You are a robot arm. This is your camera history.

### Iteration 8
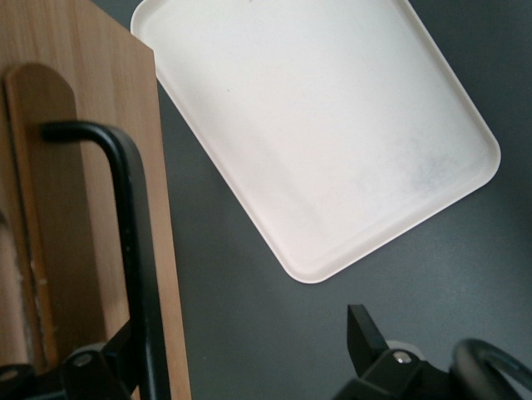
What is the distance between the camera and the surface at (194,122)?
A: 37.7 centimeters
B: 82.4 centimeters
A: 37.7 centimeters
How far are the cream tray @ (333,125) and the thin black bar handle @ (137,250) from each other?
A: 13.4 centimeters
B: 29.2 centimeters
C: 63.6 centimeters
B: 29.2 centimeters
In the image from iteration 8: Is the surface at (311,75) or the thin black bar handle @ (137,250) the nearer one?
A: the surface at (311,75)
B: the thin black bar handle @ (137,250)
B: the thin black bar handle @ (137,250)
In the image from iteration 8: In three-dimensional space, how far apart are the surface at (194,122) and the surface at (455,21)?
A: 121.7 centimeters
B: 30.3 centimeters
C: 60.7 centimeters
B: 30.3 centimeters

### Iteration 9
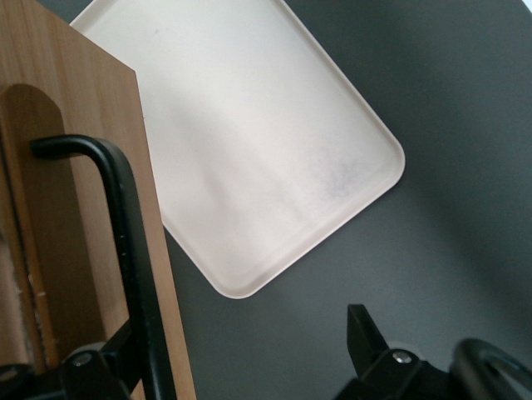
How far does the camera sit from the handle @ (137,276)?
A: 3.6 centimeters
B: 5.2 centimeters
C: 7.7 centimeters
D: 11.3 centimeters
D: 11.3 centimeters
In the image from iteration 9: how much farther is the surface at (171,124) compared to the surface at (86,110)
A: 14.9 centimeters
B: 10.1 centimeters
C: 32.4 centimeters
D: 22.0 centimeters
D: 22.0 centimeters
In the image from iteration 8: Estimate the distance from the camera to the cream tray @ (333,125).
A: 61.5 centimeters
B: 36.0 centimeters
B: 36.0 centimeters
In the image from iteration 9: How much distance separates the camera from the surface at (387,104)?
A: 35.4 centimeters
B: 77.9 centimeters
A: 35.4 centimeters
